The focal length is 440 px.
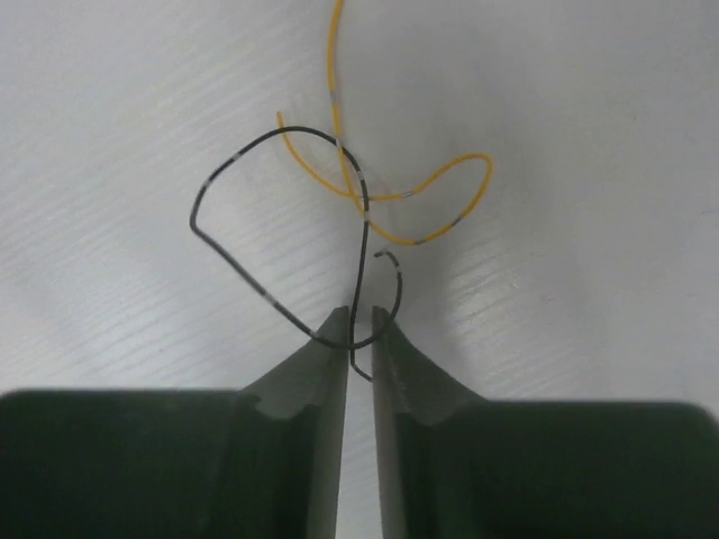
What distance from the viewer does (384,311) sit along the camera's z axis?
0.144 meters

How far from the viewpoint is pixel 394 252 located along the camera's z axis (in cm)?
14.5

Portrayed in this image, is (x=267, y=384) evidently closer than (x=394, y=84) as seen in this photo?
Yes

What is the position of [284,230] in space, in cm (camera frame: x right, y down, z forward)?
(-2.5, -1.5, 14.6)

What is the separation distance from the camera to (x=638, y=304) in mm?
143

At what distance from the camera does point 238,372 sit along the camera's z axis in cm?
16.3

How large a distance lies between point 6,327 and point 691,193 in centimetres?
24.4

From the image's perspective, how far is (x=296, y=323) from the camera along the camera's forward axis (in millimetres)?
154

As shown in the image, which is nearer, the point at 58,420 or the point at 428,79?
the point at 58,420

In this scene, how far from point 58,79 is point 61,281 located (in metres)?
0.069

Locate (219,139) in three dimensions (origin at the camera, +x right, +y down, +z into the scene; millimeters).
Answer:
(-45, -43, 140)

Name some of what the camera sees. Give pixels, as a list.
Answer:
- black wire [193,215]

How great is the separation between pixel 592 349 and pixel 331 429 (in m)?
0.108

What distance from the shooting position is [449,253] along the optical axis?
14.4 centimetres

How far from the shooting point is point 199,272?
0.153m

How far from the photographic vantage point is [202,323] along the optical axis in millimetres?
159

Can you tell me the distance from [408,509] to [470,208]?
10.0 cm

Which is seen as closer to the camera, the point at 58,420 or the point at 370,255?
the point at 58,420
